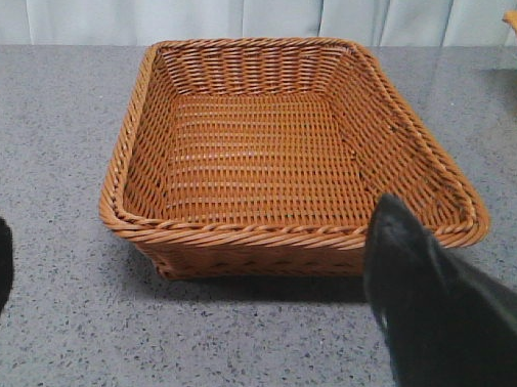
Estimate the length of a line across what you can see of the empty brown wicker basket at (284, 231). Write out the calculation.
True size ≈ 24.3 cm
Opposite edges: (110, 160), (447, 153)
Size in the image = √((447 − 110)² + (160 − 153)²) = 337 px
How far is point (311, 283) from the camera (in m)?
0.344
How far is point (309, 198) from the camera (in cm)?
41.1
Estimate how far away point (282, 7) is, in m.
0.733
